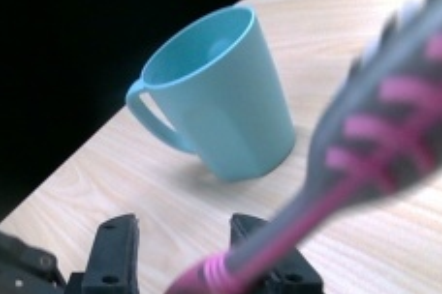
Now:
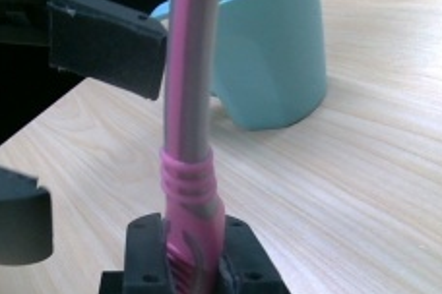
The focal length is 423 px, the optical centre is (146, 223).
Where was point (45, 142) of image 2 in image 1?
[48, 209]
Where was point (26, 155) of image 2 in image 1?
[31, 223]
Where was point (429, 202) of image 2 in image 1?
[393, 234]
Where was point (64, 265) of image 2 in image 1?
out of view
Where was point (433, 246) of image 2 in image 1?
[400, 276]
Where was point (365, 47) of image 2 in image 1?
[326, 96]
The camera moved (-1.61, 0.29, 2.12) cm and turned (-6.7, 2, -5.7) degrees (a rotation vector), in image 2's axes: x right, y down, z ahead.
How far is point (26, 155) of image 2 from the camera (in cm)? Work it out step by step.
Same point in image 1: (31, 223)
Lens distortion: small
Without the rotation = (31, 223) rotated by (6.7, -2, 5.7) degrees = (17, 161)
Parallax in x = 17 - 26 = -9 px, too small to triangulate
Depth by eye ≈ 46.6 cm
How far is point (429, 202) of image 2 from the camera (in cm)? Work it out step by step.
Same point in image 1: (393, 234)
Lens distortion: small
Without the rotation = (393, 234) rotated by (6.7, -2, 5.7) degrees = (374, 208)
Parallax in x = 374 - 429 = -55 px
Pixels from centre = 374 - 146 = 228 px
Depth = (focal length × move right - pixels from centre × move ahead) / parallax = (423 × (-1.61) - 228 × 2.12) / (-55) = (-681.03 - 483.36) / (-55) = -1164.39 / (-55) = 21.2 cm
